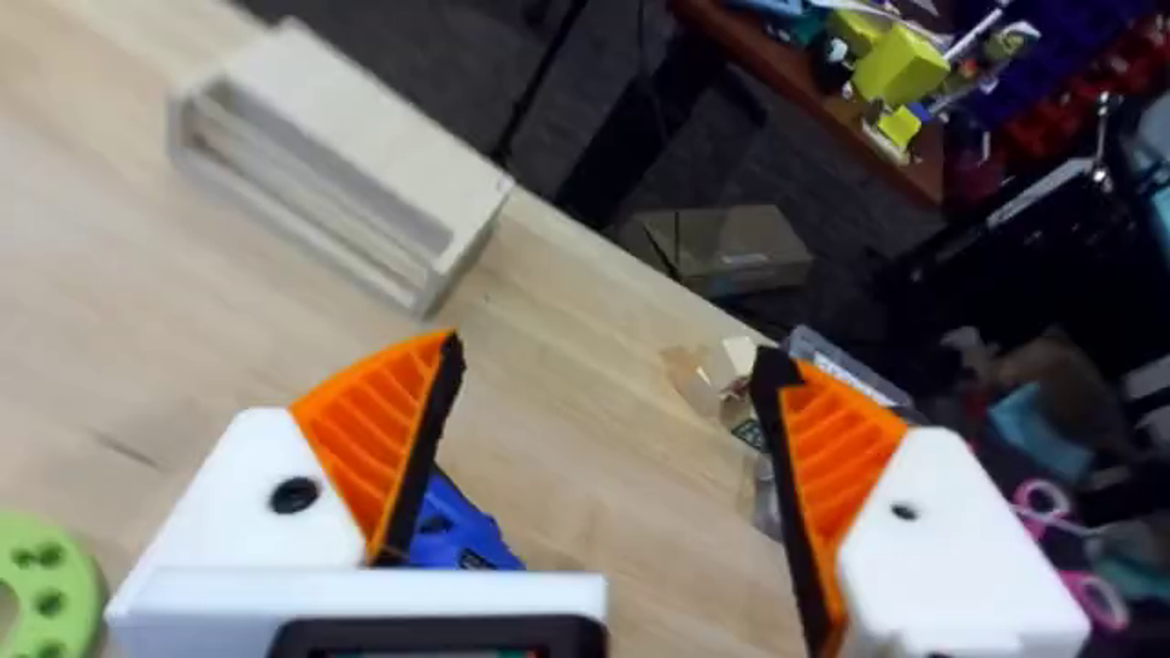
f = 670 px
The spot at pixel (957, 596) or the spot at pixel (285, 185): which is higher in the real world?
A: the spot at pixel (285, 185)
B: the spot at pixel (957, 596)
B
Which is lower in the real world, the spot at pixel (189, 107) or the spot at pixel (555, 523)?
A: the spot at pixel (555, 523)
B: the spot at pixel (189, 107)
A
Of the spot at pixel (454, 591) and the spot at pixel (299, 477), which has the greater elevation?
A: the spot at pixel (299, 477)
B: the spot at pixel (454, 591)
B
